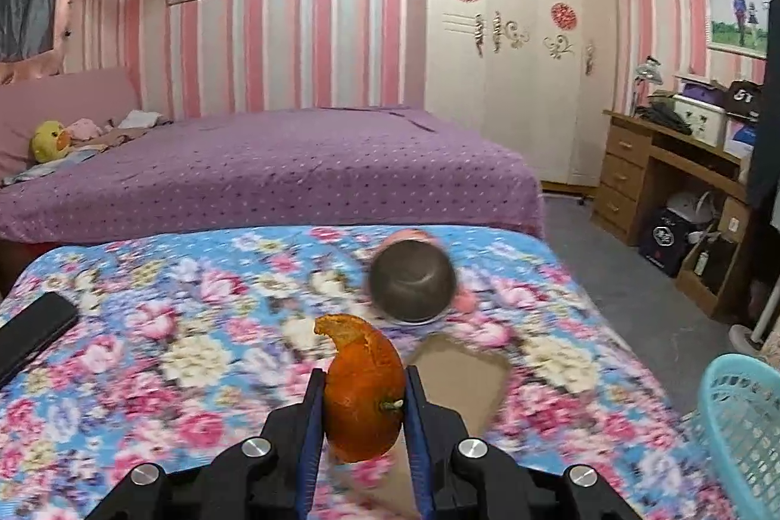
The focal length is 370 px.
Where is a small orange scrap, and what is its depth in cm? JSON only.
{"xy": [364, 389], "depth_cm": 9.9}
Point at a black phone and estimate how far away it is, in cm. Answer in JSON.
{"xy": [50, 317], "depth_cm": 28.1}
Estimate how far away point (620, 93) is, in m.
2.054
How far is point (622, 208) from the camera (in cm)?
173.2
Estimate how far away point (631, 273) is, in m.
1.450
